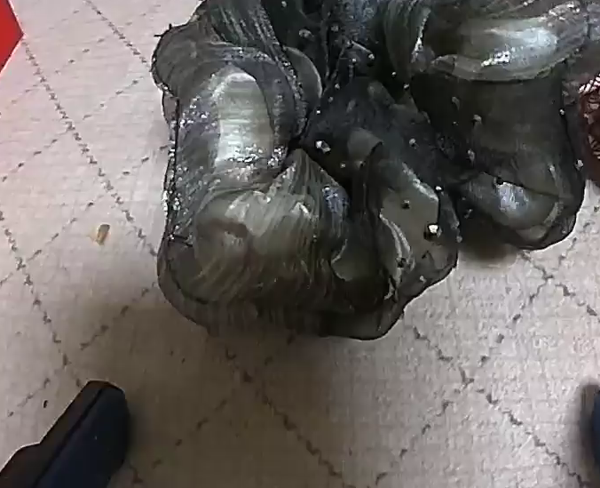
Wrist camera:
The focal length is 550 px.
the spot at (293, 244) camera depth = 3.9 inches
the spot at (272, 364) depth = 4.7 inches
sensor-to-spot at (414, 304) distance = 4.9 inches
distance between the spot at (272, 364) and the spot at (293, 244) = 1.4 inches
